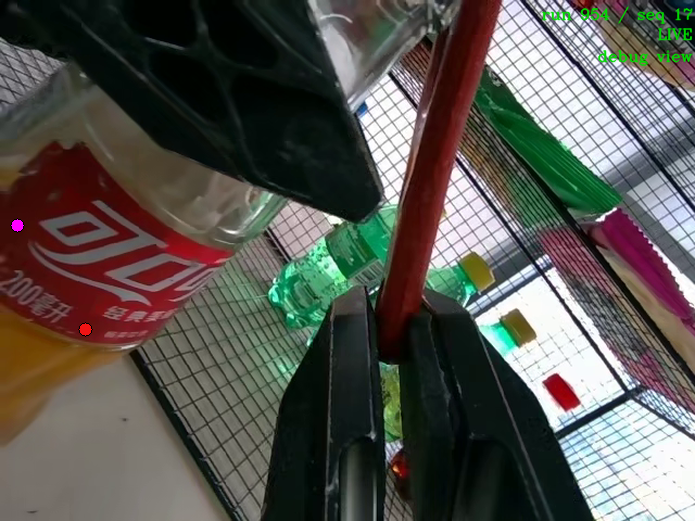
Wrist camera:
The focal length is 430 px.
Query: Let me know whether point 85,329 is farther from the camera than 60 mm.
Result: yes
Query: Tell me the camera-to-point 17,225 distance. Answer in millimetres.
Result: 87
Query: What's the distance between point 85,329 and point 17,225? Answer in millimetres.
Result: 27
